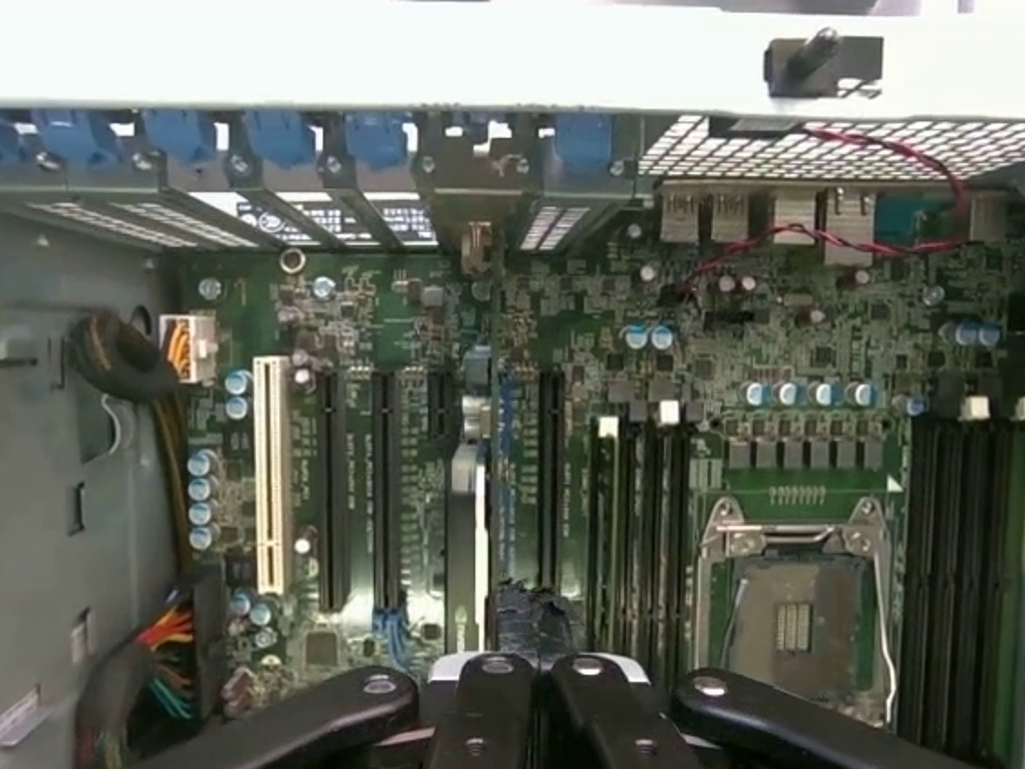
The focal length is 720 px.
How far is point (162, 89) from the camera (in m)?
0.112
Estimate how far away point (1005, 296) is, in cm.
27.1
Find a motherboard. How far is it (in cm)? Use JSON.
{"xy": [648, 430], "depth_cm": 26.4}
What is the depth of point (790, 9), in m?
0.274
